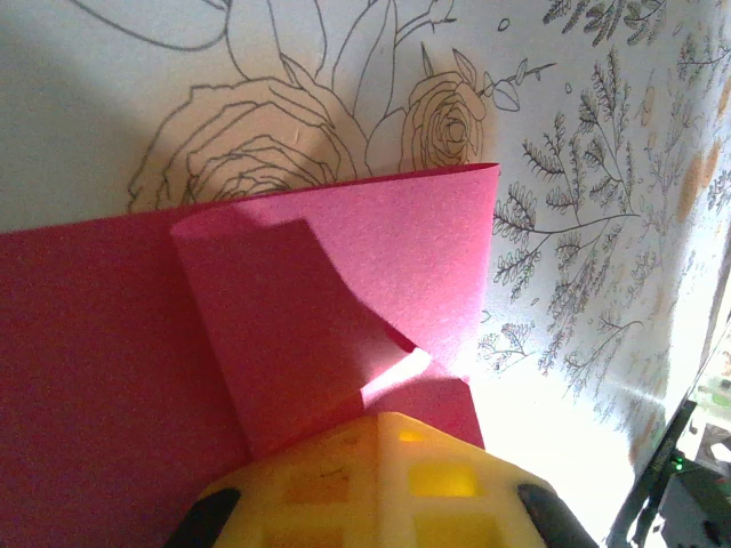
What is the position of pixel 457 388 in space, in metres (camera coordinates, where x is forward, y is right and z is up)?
(0.112, 0.022, -0.029)

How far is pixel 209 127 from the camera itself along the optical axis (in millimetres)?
55

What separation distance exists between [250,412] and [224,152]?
3.9cm

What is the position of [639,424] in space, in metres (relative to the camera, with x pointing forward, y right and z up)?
(0.313, 0.192, -0.106)

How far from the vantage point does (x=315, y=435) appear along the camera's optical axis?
0.081m

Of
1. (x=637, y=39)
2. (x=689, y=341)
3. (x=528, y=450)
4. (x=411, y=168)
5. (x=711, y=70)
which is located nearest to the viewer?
(x=411, y=168)

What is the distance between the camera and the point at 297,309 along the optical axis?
69mm

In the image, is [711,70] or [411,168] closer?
[411,168]

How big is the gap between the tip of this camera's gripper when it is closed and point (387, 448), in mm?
19

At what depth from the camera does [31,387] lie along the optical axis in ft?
0.155

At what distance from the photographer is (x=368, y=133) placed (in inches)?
2.89

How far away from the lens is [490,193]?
9.6 centimetres

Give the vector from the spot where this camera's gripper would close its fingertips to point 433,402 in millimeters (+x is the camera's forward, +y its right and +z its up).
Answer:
(12, 13, 4)

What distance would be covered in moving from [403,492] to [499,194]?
71mm

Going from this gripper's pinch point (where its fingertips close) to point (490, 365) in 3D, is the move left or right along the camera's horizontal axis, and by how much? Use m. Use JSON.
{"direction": "right", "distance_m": 0.033}

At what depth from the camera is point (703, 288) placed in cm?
36.1

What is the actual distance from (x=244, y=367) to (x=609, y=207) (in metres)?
0.147

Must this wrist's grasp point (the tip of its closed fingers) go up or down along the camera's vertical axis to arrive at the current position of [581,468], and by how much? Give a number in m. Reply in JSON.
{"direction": "down", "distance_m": 0.067}

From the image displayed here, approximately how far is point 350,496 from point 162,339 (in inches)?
1.31

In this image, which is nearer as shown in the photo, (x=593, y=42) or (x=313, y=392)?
(x=313, y=392)

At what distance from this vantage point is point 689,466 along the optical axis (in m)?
0.406

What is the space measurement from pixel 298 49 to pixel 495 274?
0.075m

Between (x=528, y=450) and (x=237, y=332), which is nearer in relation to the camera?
(x=237, y=332)

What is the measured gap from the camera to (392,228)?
0.257 feet

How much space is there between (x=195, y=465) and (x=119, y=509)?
11 millimetres

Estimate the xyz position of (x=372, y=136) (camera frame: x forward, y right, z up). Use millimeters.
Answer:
(74, 1, 23)

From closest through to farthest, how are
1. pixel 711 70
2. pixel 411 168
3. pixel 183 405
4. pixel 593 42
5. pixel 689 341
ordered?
pixel 183 405
pixel 411 168
pixel 593 42
pixel 711 70
pixel 689 341
